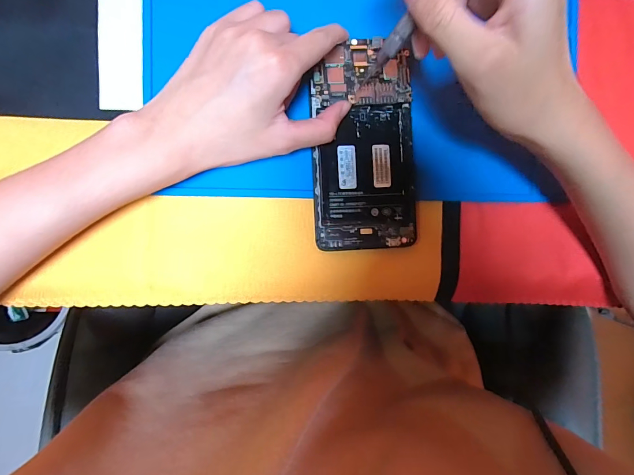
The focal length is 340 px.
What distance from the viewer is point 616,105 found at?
0.26m

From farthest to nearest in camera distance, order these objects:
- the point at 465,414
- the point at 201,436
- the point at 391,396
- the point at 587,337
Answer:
the point at 587,337, the point at 391,396, the point at 465,414, the point at 201,436

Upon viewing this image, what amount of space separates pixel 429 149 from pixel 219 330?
260 mm

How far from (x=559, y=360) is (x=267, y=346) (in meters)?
0.42

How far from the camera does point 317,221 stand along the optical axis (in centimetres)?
23.8

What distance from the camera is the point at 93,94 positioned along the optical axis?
0.737 ft

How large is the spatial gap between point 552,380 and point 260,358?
0.42 metres

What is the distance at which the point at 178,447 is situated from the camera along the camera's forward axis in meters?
0.22

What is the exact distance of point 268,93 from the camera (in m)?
0.19

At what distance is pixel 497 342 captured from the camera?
52.0 centimetres

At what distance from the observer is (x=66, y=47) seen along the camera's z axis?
0.719ft

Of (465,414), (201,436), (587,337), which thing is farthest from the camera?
(587,337)

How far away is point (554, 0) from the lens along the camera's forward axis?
138mm

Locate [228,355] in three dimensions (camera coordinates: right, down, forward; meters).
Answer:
(-0.080, 0.108, 0.312)

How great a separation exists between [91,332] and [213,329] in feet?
0.50

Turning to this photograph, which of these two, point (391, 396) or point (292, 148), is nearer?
point (292, 148)

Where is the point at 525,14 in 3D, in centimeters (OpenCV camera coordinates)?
(9.1, -9.7, 14.1)

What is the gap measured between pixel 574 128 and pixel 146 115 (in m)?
0.24

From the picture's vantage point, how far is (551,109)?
17.1cm

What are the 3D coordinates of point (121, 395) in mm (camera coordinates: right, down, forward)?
(-149, 120, 261)

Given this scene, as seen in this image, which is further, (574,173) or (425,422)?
(425,422)

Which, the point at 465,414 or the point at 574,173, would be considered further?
the point at 465,414

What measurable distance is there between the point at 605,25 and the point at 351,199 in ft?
0.82
